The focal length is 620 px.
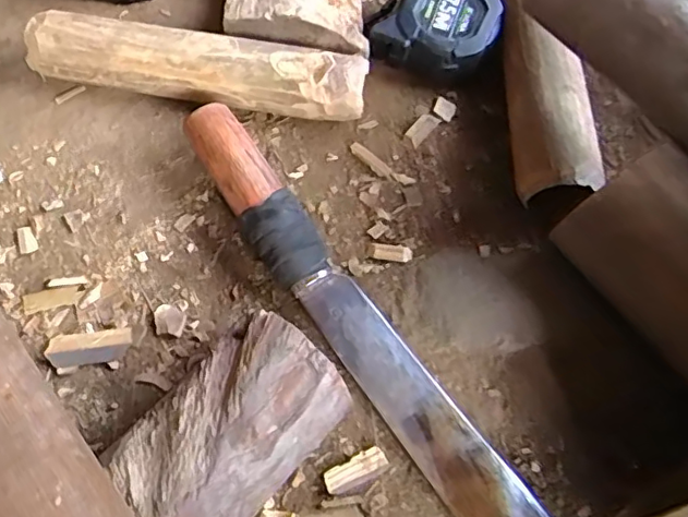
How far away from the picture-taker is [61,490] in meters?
0.233

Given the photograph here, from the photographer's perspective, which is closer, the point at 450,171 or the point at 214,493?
the point at 214,493

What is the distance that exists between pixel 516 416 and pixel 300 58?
0.257m

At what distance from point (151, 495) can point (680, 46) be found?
0.329 metres

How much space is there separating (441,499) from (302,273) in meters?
0.140

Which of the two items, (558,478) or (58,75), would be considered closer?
(558,478)

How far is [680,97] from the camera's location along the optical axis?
33.2 centimetres

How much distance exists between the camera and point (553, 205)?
416mm

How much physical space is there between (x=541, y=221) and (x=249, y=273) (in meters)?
0.190

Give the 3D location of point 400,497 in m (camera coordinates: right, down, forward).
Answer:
(0.027, 0.126, 0.351)

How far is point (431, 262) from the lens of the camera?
401 mm

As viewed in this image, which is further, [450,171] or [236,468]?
[450,171]

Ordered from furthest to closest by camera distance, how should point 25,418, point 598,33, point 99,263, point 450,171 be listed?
point 450,171
point 99,263
point 598,33
point 25,418

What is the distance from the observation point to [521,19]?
0.454 m

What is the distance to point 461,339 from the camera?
374mm

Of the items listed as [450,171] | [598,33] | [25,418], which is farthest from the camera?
[450,171]

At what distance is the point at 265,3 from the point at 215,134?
11.3 cm

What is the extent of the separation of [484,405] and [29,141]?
0.351 meters

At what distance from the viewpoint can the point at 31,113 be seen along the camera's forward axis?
0.426 m

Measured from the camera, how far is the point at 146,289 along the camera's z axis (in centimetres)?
38.0

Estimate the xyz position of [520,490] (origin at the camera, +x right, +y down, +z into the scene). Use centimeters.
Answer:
(8.9, 12.0, 35.8)

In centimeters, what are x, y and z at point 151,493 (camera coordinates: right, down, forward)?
(-8.9, 10.7, 28.0)

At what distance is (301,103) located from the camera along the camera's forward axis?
0.419 metres
